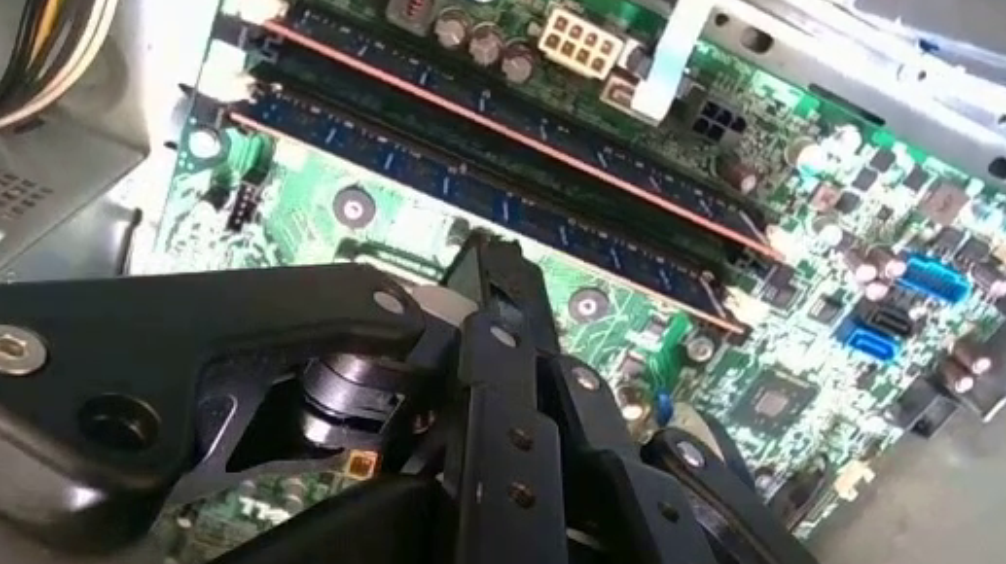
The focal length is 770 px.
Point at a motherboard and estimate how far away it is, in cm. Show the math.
Position in the image: (767, 267)
Edges: (211, 46), (996, 371)
Size in the image = √((996 − 211)² + (371 − 46)²) = 850 px
Actual size ≈ 24.2 cm
Depth = focal length × actual size / size in the image = 770 × 24.2 / 850 = 21.9 cm
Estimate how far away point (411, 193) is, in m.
0.184
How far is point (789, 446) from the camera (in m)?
0.259
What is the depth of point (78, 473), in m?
0.062
